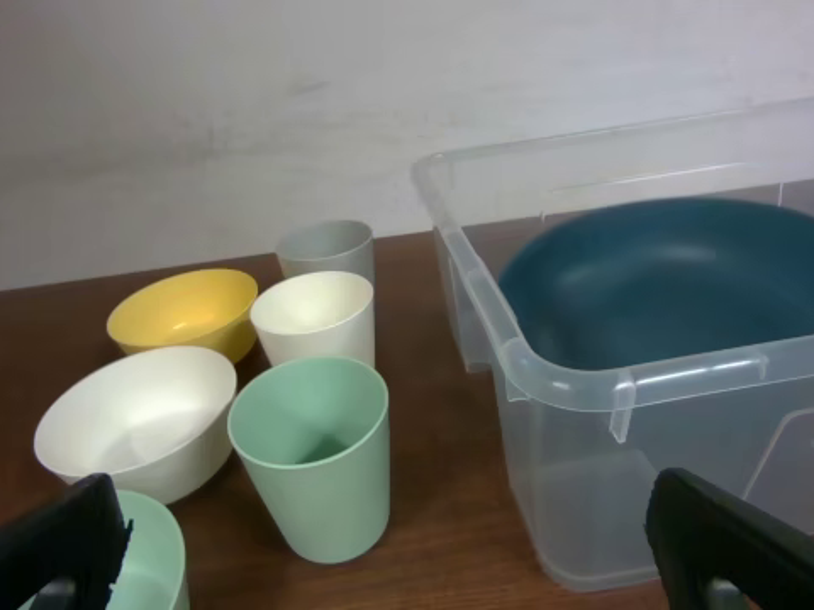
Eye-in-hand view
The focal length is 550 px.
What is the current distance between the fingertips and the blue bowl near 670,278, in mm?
Around 347 millimetres, I'd say.
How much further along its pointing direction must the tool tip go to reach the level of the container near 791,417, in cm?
8 centimetres along the approach axis.
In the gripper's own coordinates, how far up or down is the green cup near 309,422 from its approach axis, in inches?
It's 5 inches down in the gripper's frame.
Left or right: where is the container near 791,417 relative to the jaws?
I'd say right.
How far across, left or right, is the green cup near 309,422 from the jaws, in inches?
I'd say 2 inches to the left.
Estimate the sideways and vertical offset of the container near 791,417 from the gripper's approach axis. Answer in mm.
Shift 140 millimetres to the right and 47 millimetres down.
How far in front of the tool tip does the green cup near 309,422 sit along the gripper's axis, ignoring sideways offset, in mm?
Roughly 168 millimetres ahead of the tips.
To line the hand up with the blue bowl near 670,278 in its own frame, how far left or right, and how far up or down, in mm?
The alignment correction needed for the blue bowl near 670,278 in the gripper's frame is 192 millimetres to the right and 77 millimetres down.
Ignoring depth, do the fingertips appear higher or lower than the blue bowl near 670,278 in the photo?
The fingertips are lower in the photo.
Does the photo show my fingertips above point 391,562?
Yes.
